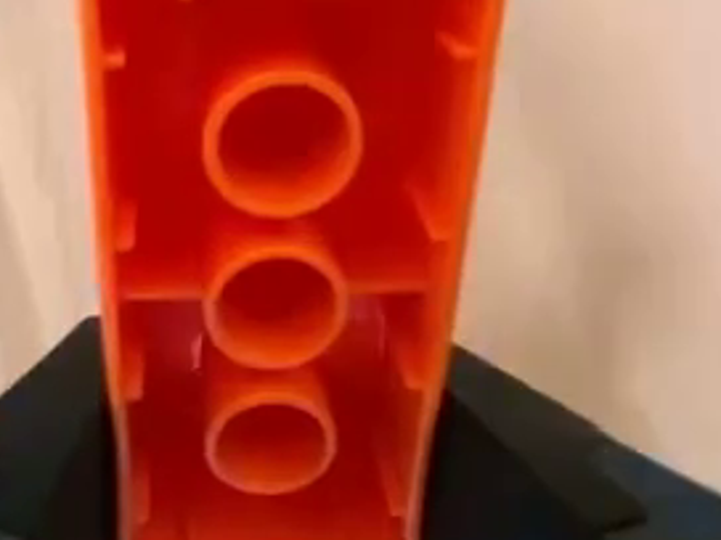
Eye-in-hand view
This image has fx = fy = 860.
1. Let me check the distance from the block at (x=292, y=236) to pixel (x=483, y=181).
27.0 cm
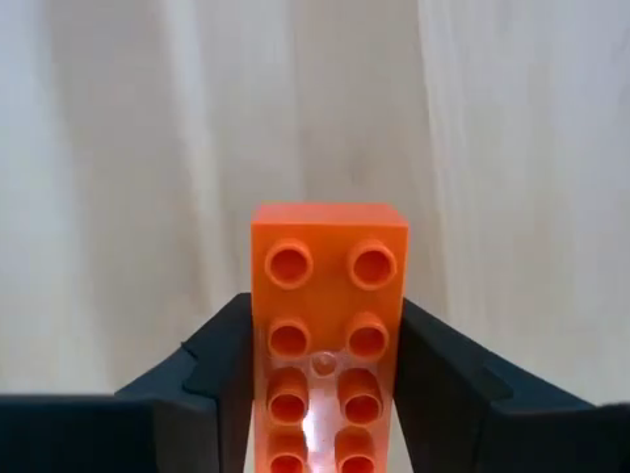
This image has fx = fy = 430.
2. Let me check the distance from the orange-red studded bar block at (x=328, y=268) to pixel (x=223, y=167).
9.4 cm
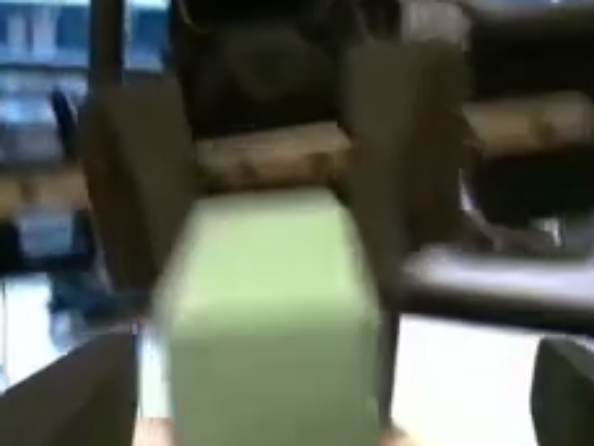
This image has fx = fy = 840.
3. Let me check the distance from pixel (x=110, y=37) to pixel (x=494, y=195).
96.4 cm
